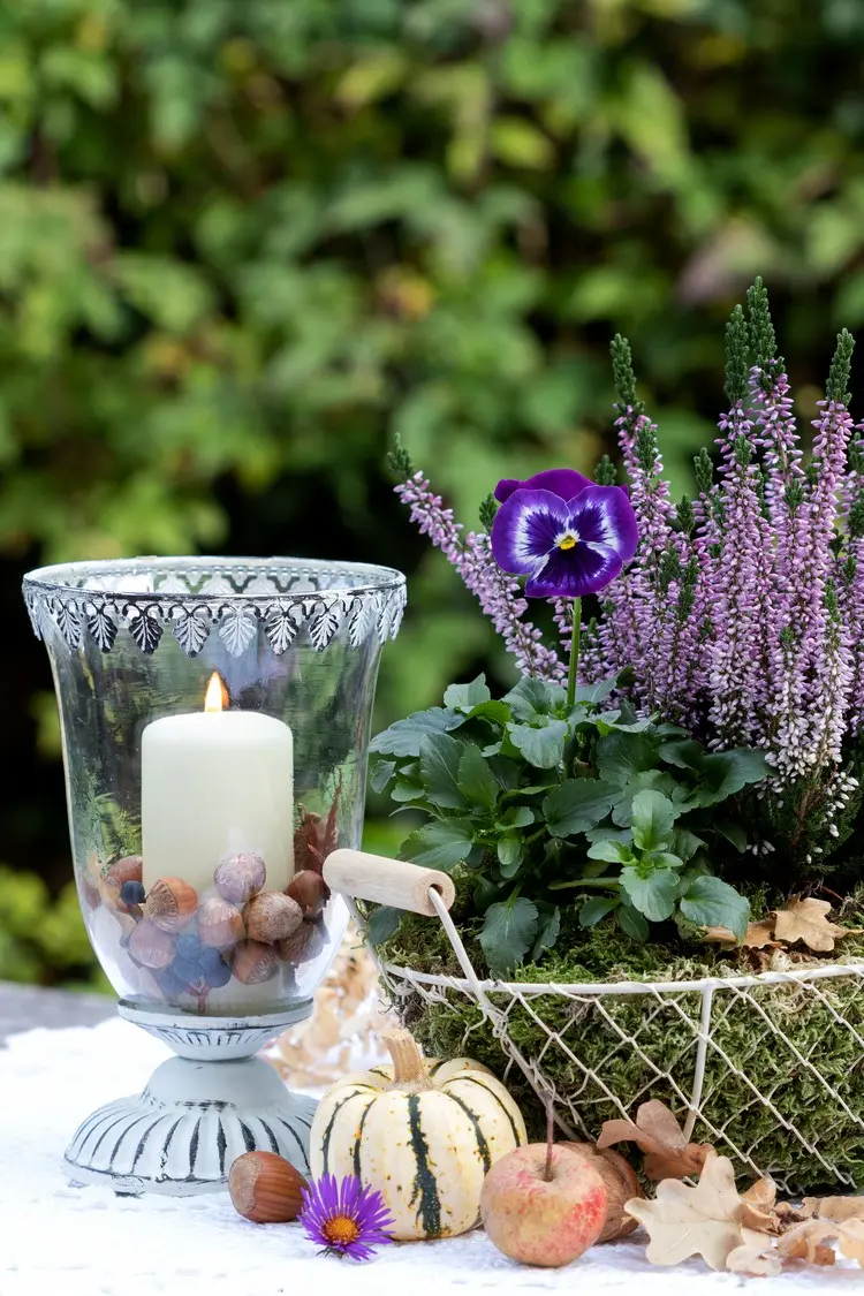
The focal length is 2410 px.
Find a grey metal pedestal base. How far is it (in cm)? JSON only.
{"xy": [195, 1108], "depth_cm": 87.0}
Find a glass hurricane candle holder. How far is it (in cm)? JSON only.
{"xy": [211, 823], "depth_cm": 83.4}
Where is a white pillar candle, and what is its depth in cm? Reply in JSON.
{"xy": [217, 795], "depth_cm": 83.4}
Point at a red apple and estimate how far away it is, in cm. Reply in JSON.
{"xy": [543, 1205], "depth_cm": 74.9}
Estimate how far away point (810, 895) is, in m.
0.85
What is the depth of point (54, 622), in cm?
85.6
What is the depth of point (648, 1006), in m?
0.78
